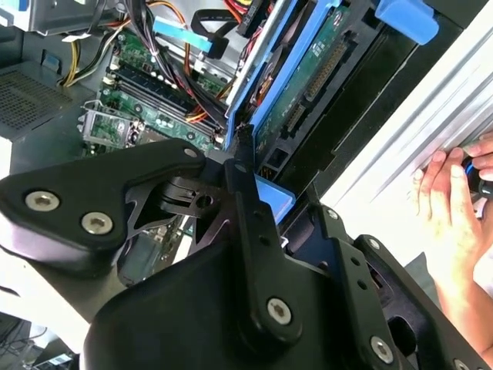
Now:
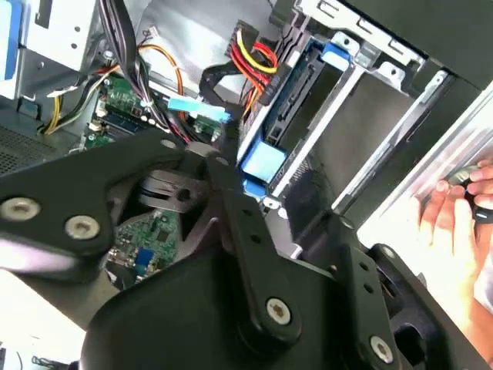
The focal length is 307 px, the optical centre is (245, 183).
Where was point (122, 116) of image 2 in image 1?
[134, 72]
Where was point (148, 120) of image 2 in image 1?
[157, 76]
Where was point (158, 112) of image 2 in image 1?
[163, 63]
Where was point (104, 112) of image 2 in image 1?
[117, 66]
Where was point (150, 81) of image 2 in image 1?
[158, 37]
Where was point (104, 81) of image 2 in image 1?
[118, 36]
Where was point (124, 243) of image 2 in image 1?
hidden
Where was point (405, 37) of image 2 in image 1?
out of view
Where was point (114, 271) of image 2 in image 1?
hidden
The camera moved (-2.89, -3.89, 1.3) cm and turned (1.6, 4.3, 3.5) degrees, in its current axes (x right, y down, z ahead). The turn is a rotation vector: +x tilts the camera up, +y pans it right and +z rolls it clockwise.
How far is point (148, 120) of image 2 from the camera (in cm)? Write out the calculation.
Match in image 1: (157, 76)
Lens distortion: small
With the camera's turn undone = (157, 76) rotated by (-1.6, -4.3, -3.5) degrees = (126, 89)
Disparity in y = 89 - 120 = -31 px
Pixels from centre = 89 - 183 = -94 px
Depth = (focal length * move down - pixels from centre * move ahead) / disparity = (307 * (-3.89) - (-94) * 1.3) / (-31) = (-1194.23 - (-122.2)) / (-31) = -1072.03 / (-31) = 34.6 cm
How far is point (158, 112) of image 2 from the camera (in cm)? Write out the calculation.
Match in image 1: (163, 63)
Lens distortion: small
With the camera's turn undone = (163, 63) rotated by (-1.6, -4.3, -3.5) degrees = (132, 76)
Disparity in y = 76 - 112 = -36 px
Pixels from centre = 76 - 183 = -107 px
Depth = (focal length * move down - pixels from centre * move ahead) / disparity = (307 * (-3.89) - (-107) * 1.3) / (-36) = (-1194.23 - (-139.1)) / (-36) = -1055.13 / (-36) = 29.3 cm
